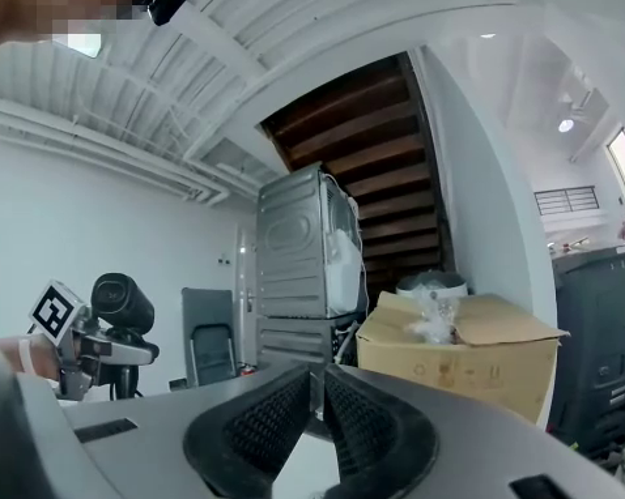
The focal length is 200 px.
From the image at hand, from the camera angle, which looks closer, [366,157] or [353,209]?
[353,209]

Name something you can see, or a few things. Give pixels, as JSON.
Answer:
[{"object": "hair dryer", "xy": [124, 303]}]

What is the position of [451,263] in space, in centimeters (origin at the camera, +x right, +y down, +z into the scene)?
(166.5, 14.5, 204.1)

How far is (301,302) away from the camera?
38.18 inches

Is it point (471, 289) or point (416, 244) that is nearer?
point (471, 289)

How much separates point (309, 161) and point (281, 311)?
1433mm

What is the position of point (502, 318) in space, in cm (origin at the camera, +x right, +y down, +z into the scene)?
(58.0, 20.2, 42.9)

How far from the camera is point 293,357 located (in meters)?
0.93

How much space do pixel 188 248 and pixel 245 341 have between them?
1.43 meters

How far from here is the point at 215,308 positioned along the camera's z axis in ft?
7.10

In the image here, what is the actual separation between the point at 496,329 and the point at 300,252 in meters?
0.89

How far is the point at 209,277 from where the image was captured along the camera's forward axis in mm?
2386

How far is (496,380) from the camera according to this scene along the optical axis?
0.30 metres

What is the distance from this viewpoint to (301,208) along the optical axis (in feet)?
3.59

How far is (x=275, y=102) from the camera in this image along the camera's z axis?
52.20 inches

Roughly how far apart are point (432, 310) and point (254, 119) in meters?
1.79

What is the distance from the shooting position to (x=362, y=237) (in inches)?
88.29

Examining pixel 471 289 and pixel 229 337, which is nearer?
pixel 471 289
